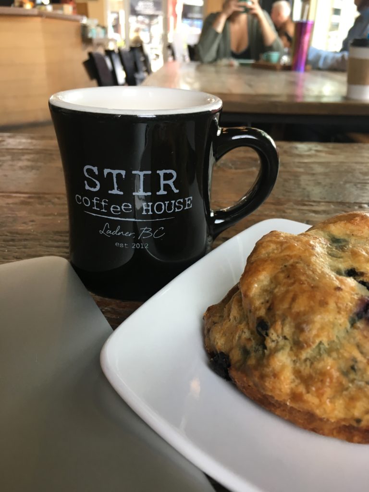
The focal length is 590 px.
### Longest visible extent of the mug handle?
A) 197 millimetres
B) 58 millimetres
C) 364 millimetres
D) 107 millimetres
B

### Width of the mug handle please.
32 millimetres

### Quick one: the mug handle or the black coffee mug, which is farther out from the camera?
A) the mug handle
B) the black coffee mug
A

### What width must the gripper clear to close on the black coffee mug?
A) 151 millimetres
B) 53 millimetres
C) 90 millimetres
D) 253 millimetres
C

